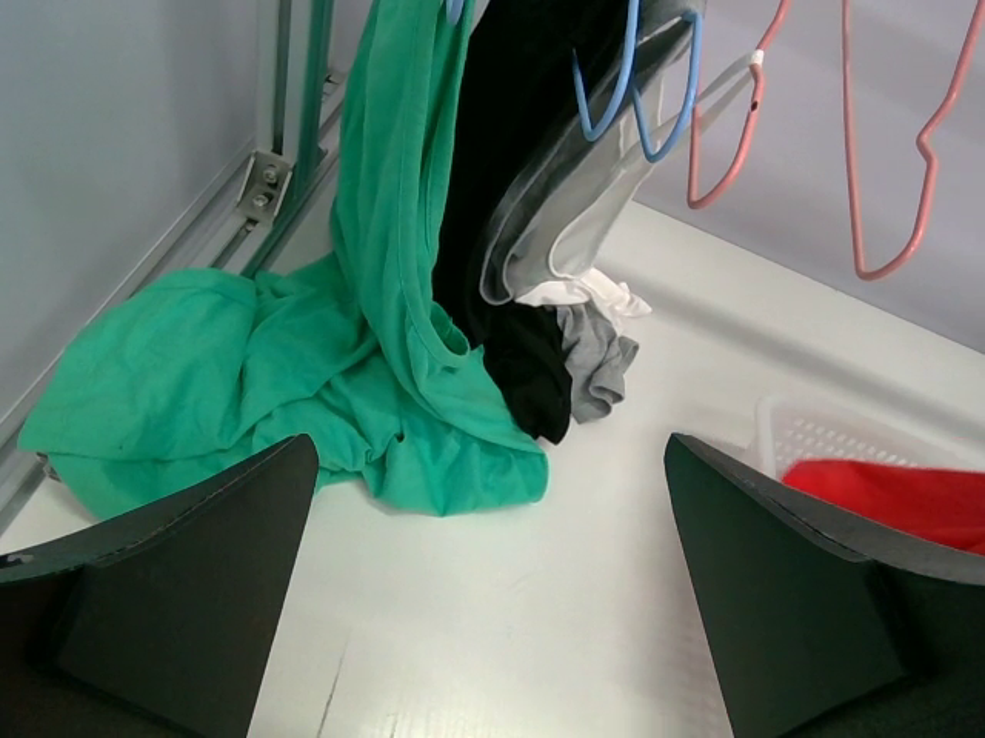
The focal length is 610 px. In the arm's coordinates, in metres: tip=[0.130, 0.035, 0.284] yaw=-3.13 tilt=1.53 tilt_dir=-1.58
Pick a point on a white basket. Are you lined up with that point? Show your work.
White basket: at (794, 429)
Where the gripper would land, going straight down: (356, 670)
Gap right in the picture ≈ 0.330 m
Gap up in the picture ≈ 0.190 m
Picture right, in the arm's axes = (cos(yaw), sin(yaw)) = (cos(-3.13), sin(-3.13)) = (-1.000, -0.012)
Picture up, in the arm's axes = (-sin(yaw), cos(yaw)) = (0.012, -1.000)
Move = gap right · picture right + gap up · picture up = 0.330 · (-1.000, -0.012) + 0.190 · (0.012, -1.000) = (-0.328, -0.194) m
Goal = tip + move = (0.130, 0.035) + (-0.328, -0.194) = (-0.198, -0.159) m
Length of the move = √((-0.328)² + (-0.194)²) = 0.381 m
Lined up (within 0.02 m)? 0.381 ≥ 0.02, so no
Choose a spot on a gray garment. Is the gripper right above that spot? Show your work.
Gray garment: at (601, 354)
Where the gripper would land, going straight down: (356, 670)
Gap right in the picture ≈ 0.179 m
Gap up in the picture ≈ 0.266 m
Picture right, in the arm's axes = (cos(yaw), sin(yaw)) = (cos(-3.13), sin(-3.13)) = (-1.000, -0.012)
Picture up, in the arm's axes = (-sin(yaw), cos(yaw)) = (0.012, -1.000)
Move = gap right · picture right + gap up · picture up = 0.179 · (-1.000, -0.012) + 0.266 · (0.012, -1.000) = (-0.176, -0.268) m
Goal = tip + move = (0.130, 0.035) + (-0.176, -0.268) = (-0.046, -0.233) m
Length of the move = √((-0.176)² + (-0.268)²) = 0.321 m
Lined up (within 0.02 m)? 0.321 ≥ 0.02, so no
